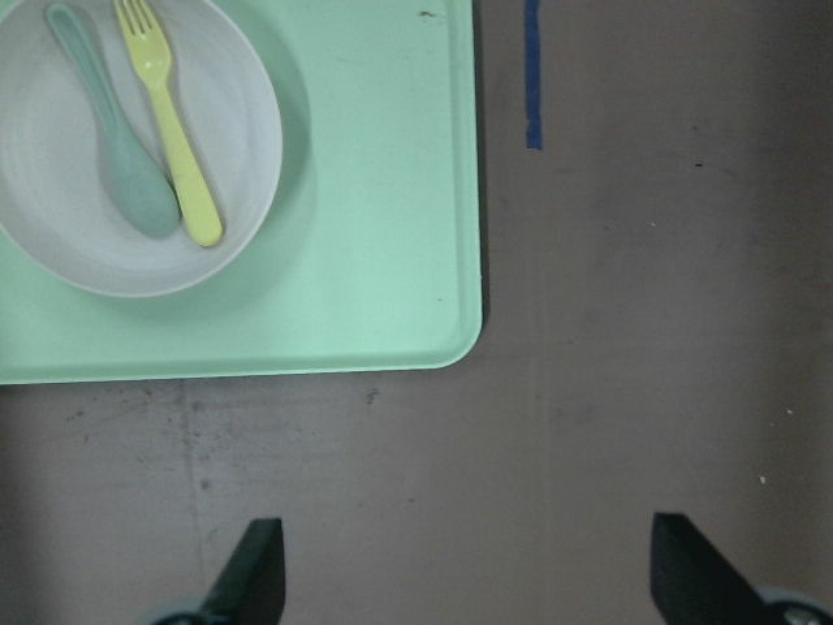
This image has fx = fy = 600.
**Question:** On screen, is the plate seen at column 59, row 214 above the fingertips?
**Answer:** yes

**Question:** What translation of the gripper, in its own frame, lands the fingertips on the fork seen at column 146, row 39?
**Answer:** 186 mm to the left, 207 mm up, 239 mm forward

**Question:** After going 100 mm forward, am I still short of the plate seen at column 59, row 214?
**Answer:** yes

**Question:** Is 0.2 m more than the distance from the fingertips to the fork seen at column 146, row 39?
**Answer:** no

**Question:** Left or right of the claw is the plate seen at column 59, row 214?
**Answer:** left

